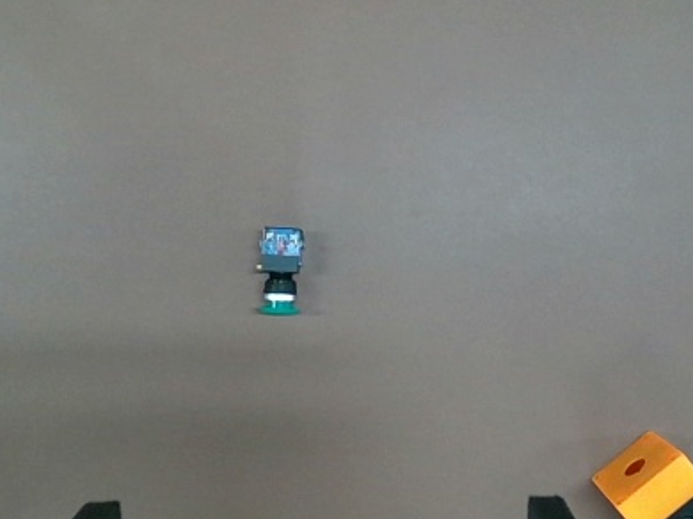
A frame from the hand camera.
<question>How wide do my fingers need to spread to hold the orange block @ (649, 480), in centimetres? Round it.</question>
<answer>Looks like 7 centimetres.</answer>
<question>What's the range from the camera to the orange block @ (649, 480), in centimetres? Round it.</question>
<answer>Estimated at 56 centimetres.</answer>
